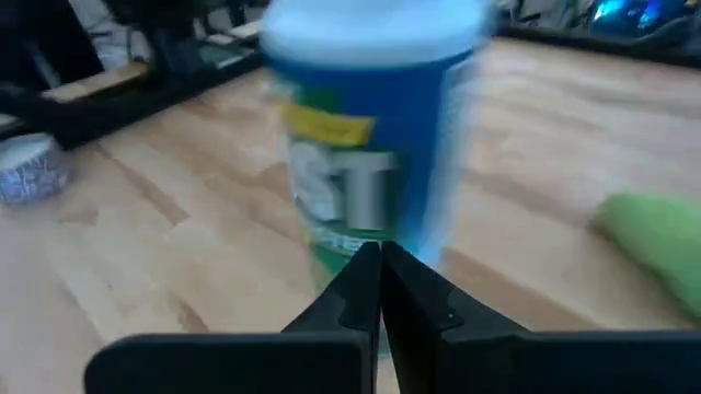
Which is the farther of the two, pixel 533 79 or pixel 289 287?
pixel 533 79

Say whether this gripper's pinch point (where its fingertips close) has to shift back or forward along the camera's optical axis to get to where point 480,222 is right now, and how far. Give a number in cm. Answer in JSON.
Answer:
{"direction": "forward", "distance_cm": 14.1}

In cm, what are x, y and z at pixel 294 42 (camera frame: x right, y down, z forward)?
(-1.4, -4.0, 9.0)

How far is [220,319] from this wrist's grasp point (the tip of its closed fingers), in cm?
13.9

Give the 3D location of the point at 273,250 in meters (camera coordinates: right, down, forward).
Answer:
(-0.052, 0.035, 0.242)

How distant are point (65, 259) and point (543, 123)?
41.2 cm

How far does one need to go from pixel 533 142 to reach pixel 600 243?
11.6cm

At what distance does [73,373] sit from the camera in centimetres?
18.8

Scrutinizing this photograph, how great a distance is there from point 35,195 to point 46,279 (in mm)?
98

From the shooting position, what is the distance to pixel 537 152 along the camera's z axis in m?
0.304

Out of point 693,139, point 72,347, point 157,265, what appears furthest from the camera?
point 693,139

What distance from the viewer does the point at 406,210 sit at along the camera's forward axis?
0.116 m

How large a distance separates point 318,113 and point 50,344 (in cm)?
21.9

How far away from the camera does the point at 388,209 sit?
0.373 ft

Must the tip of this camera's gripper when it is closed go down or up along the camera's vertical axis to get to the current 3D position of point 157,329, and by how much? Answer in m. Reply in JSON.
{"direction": "down", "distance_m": 0.057}

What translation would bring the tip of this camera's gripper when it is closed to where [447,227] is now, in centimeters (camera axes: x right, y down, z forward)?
(5.8, 0.1, 14.0)

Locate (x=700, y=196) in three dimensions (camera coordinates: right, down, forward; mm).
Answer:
(255, -2, 257)

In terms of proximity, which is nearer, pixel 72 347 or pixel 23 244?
pixel 72 347

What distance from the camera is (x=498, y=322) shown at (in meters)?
0.061

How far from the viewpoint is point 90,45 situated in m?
0.612

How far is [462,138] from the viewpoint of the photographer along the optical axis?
0.326m

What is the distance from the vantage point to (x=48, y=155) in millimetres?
293

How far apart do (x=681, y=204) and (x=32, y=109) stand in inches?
19.98

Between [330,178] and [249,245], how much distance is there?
15.7cm

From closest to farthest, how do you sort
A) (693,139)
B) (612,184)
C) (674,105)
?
1. (612,184)
2. (693,139)
3. (674,105)

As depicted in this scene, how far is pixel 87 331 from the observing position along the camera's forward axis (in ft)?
0.675
